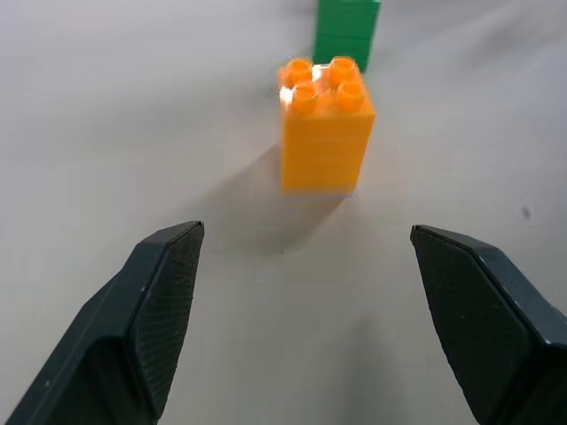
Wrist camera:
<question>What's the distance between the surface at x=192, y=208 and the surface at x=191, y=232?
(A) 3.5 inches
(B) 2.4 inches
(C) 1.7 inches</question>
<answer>B</answer>
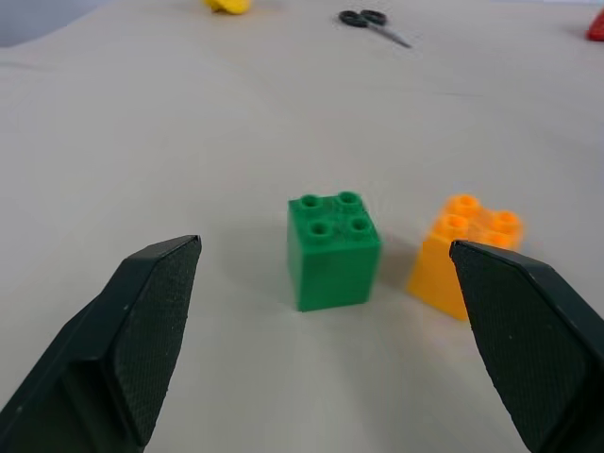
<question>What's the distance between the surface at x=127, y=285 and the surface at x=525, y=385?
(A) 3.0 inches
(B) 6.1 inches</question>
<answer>A</answer>
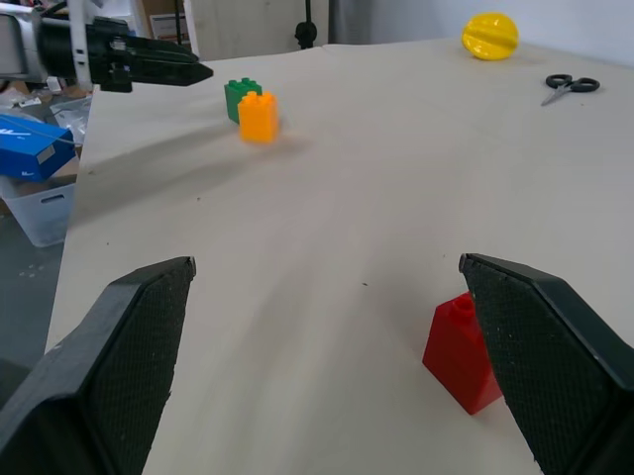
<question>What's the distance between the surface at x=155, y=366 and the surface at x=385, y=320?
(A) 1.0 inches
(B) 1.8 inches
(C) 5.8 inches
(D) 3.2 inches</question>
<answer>C</answer>
